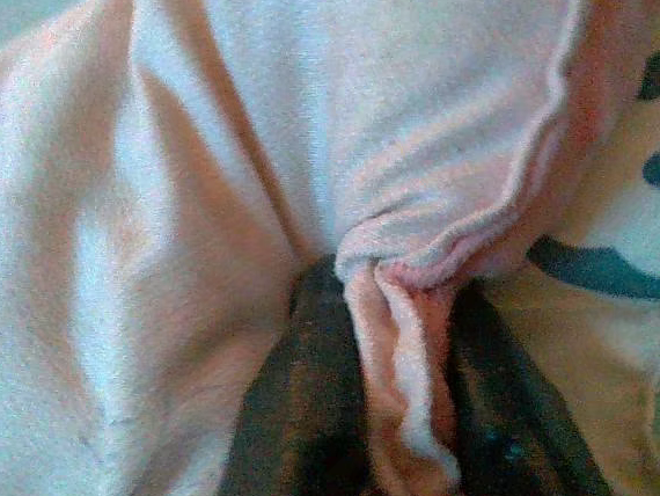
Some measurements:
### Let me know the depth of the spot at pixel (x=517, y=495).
0.056 m.

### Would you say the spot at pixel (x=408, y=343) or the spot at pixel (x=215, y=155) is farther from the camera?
The spot at pixel (x=215, y=155).

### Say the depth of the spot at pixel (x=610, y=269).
0.083 m.

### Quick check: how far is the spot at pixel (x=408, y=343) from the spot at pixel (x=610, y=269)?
0.046 m.

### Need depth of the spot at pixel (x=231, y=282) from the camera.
0.080 m.

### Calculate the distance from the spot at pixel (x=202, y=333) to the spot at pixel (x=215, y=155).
0.032 m.

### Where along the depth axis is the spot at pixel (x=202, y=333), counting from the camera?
0.074 m.

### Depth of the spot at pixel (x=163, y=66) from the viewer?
0.085 m.

